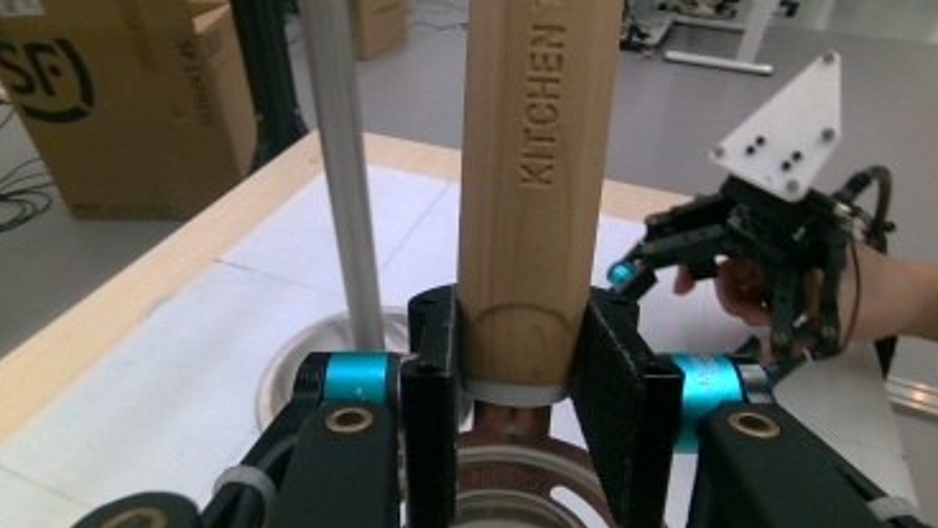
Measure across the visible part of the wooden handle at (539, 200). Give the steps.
Physical size ~ 2.3 cm
Edge pixels: (462, 195), (596, 205)
Apparent size = sqrt((596 - 462)**2 + (205 - 195)**2) = 134 px
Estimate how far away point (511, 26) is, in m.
0.08
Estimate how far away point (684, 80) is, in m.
2.65
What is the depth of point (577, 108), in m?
0.09
